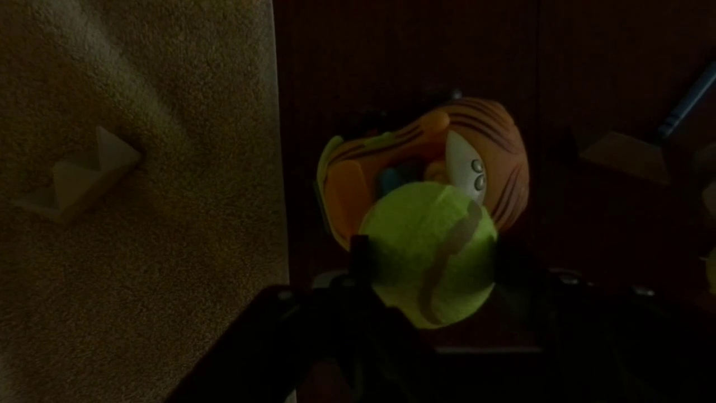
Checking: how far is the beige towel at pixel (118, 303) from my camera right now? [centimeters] Estimated at 25.0 cm.
